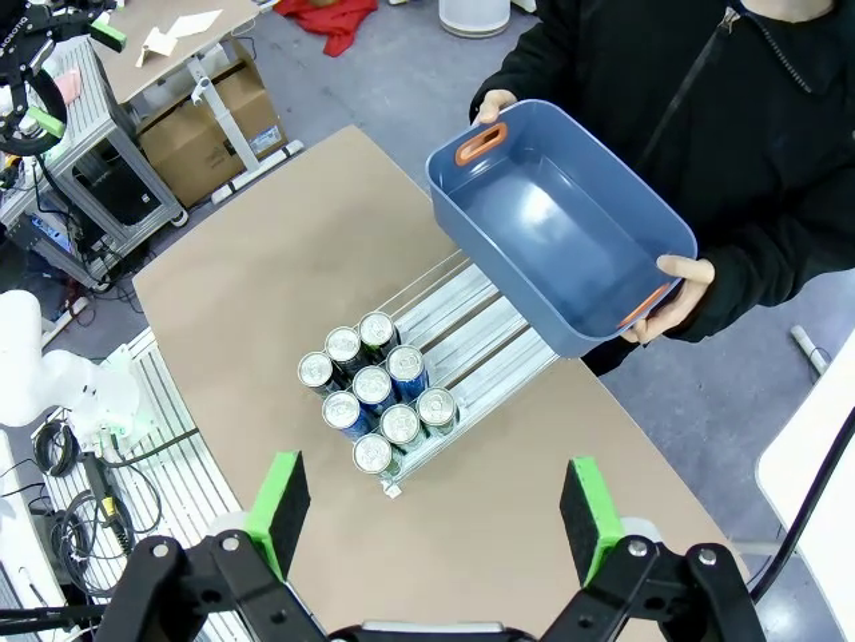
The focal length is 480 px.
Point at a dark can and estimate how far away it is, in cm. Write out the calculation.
Position in the image: (378, 333)
Edge pixels: (363, 343), (396, 327)
Size in pixels = sqrt((396 - 363)^2 + (343 - 327)^2) = 37 px
Actual size ≈ 5.1 cm
Depth = focal length * actual size / size in pixels = 480 * 5.1 / 37 = 66.2 cm
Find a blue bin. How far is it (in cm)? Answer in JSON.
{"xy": [568, 233], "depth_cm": 58.8}
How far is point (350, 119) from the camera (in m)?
2.126
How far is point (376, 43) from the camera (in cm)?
232.8
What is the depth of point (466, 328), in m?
0.799
